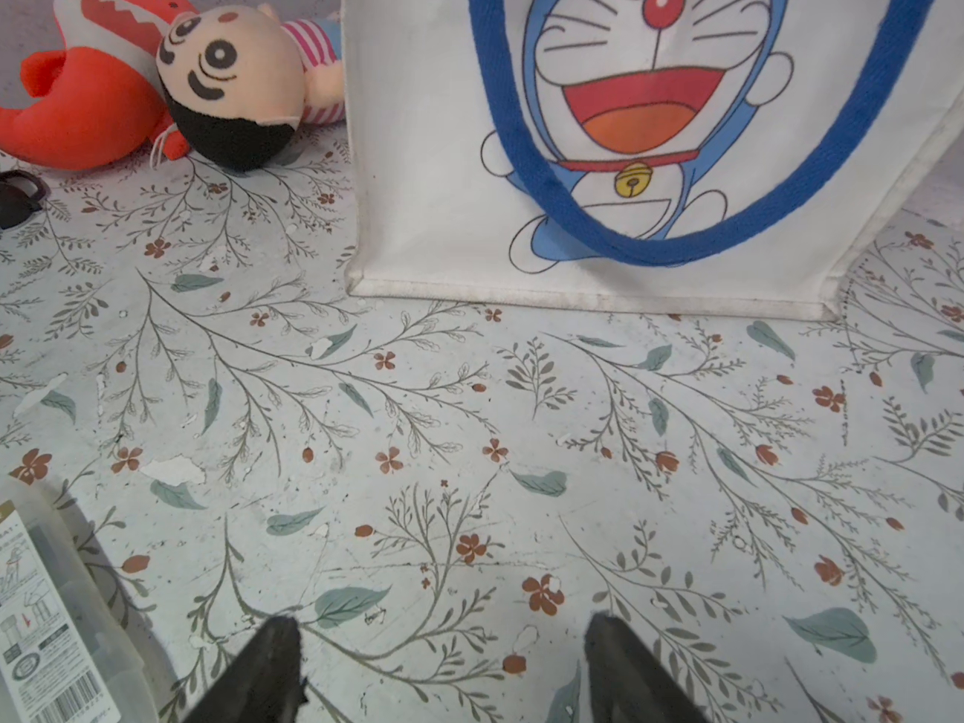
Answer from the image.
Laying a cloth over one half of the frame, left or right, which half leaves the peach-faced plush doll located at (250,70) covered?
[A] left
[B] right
A
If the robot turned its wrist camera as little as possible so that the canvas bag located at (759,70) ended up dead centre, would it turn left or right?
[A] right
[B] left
A
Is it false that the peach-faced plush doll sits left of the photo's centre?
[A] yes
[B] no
B
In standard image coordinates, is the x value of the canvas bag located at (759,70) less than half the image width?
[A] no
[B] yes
A
